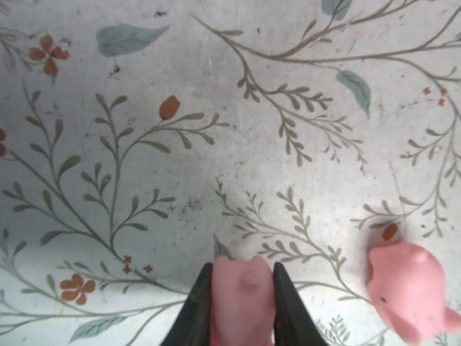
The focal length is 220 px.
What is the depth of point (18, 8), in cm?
9.2
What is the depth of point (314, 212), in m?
0.117
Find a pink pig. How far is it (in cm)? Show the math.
Position in the image: (408, 281)
Edges: (376, 309), (444, 277)
Size in pixels = √((444 − 376)² + (309 − 277)²) = 75 px
True size ≈ 3.5 cm
Distance = focal length × true size / size in pixels = 220 × 3.5 / 75 = 10.3 cm
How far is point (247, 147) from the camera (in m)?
0.109
